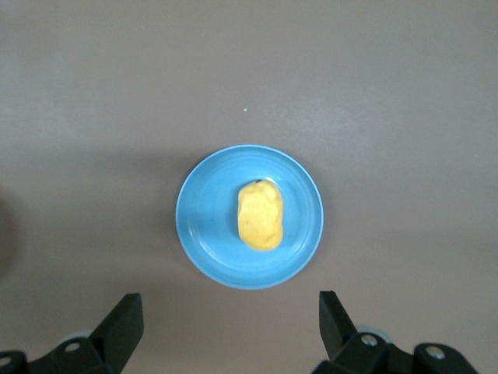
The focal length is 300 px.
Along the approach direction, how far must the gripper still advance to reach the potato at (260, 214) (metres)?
0.206m.

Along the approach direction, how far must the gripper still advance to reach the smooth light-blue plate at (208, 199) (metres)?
0.254m.

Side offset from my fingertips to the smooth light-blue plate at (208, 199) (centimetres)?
4.5cm left.

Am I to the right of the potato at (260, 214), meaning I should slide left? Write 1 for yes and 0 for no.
0

